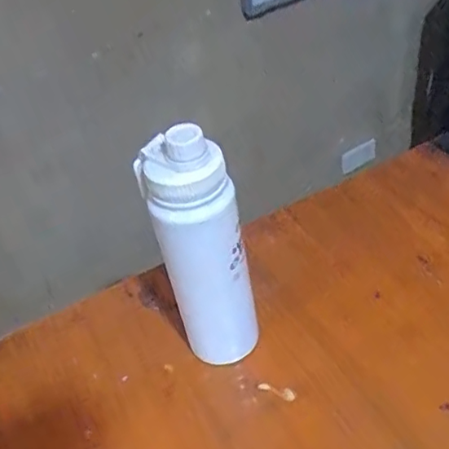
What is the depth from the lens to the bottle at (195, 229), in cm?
55.5
